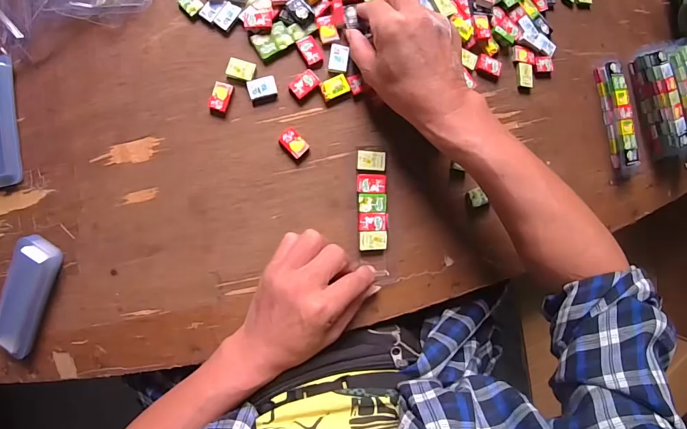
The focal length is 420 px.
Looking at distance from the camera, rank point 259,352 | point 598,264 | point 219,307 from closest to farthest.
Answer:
point 598,264 → point 259,352 → point 219,307

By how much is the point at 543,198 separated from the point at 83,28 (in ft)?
1.46

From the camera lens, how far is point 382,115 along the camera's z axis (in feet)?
1.28

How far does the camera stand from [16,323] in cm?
32.2

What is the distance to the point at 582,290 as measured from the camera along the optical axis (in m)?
0.28

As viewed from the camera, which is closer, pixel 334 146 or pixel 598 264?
pixel 598 264

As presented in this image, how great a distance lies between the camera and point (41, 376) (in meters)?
0.36

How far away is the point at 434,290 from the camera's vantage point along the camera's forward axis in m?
0.41

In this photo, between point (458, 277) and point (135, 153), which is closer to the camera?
point (135, 153)

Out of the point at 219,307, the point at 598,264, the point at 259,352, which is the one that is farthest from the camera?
the point at 219,307

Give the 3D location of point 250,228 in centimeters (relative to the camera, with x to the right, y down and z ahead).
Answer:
(-8.4, 1.3, 37.8)

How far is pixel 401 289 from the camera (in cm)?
40.3

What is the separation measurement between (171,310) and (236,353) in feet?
0.27

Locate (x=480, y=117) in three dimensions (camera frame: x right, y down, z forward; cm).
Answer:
(11.1, -7.5, 31.7)

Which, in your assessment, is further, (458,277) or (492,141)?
(458,277)

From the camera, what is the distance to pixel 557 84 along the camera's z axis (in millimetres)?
412

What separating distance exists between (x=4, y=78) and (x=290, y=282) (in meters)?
0.35

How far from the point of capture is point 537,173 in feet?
0.99

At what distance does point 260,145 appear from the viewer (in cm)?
37.4

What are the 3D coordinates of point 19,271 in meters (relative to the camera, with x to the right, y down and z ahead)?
(-0.307, 0.063, 0.315)

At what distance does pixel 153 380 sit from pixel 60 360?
4.48 inches

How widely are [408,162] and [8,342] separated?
0.45m

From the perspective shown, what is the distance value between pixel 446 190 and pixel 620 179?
0.24 metres
